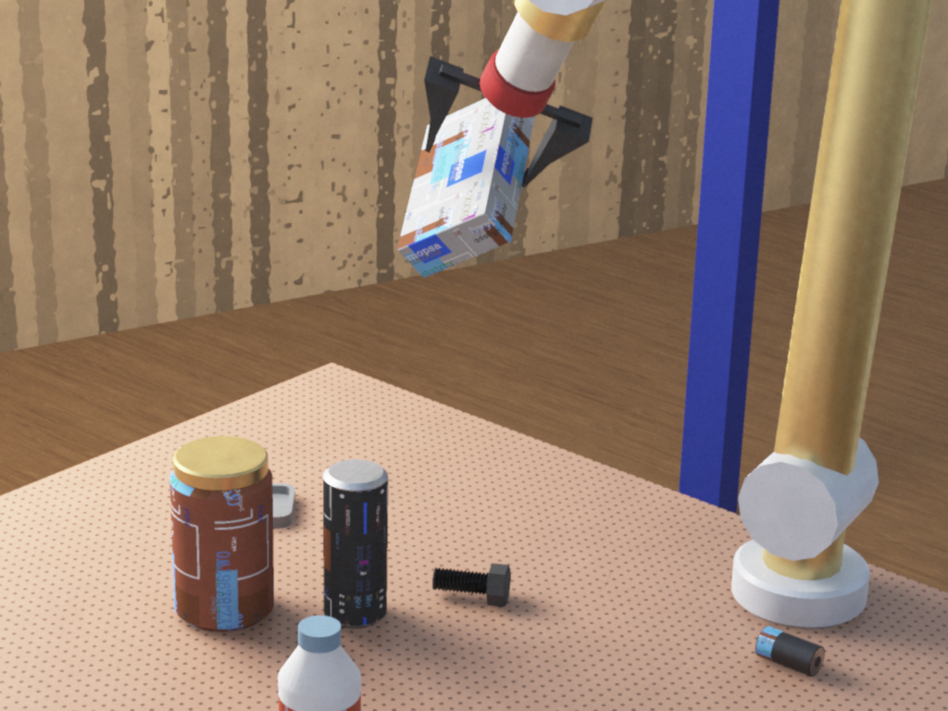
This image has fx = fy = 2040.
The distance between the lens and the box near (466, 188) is 1.76 m.
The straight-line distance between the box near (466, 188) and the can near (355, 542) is 0.33 m.
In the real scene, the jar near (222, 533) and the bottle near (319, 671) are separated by 0.25 m, point to point.
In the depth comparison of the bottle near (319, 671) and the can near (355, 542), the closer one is the bottle.
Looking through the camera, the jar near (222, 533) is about 1.64 m away.
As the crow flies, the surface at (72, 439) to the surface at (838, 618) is 2.43 m.
